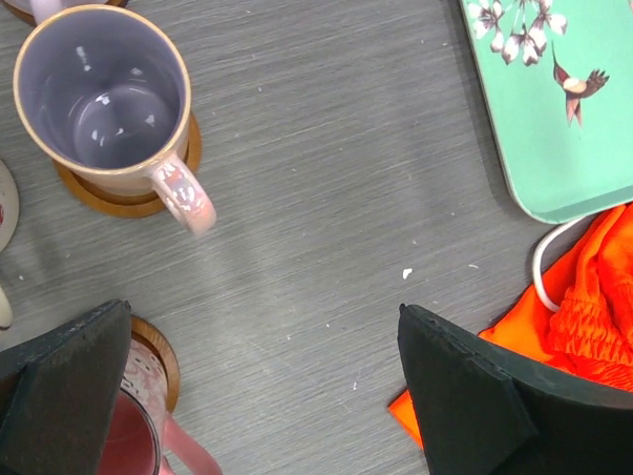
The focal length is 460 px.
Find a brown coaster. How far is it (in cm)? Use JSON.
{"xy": [148, 336], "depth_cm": 34.3}
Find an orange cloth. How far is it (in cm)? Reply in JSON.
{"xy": [628, 336], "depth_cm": 35.9}
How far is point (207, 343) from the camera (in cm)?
36.1
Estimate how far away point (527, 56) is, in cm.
40.7
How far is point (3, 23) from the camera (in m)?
0.331
